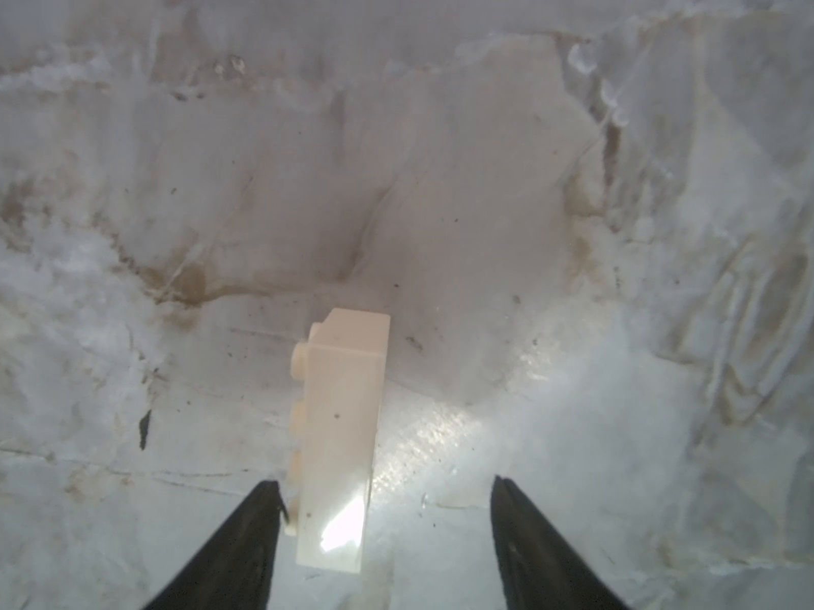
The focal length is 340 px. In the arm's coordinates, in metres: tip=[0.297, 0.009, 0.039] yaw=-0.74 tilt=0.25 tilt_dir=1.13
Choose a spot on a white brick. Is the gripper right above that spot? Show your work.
White brick: pixel (338, 437)
Going straight down, the gripper lands at: (395, 435)
Gap right in the picture: about -0.013 m
Gap up in the picture: about 0.019 m
Picture right, in the arm's axes = (cos(yaw), sin(yaw)) = (cos(-0.74), sin(-0.74)) = (0.738, -0.674)
Picture up, in the arm's axes = (-sin(yaw), cos(yaw)) = (0.674, 0.738)
Move = gap right * picture right + gap up * picture up = -0.013 * (0.738, -0.674) + 0.019 * (0.674, 0.738) = (0.003, 0.023) m
Target = tip + move = (0.297, 0.009) + (0.003, 0.023) = (0.300, 0.032) m
Distance to move = sqrt(0.003^2 + 0.023^2) = 0.023 m
Lined up (within 0.02 m)? 0.023 >= 0.02, so no
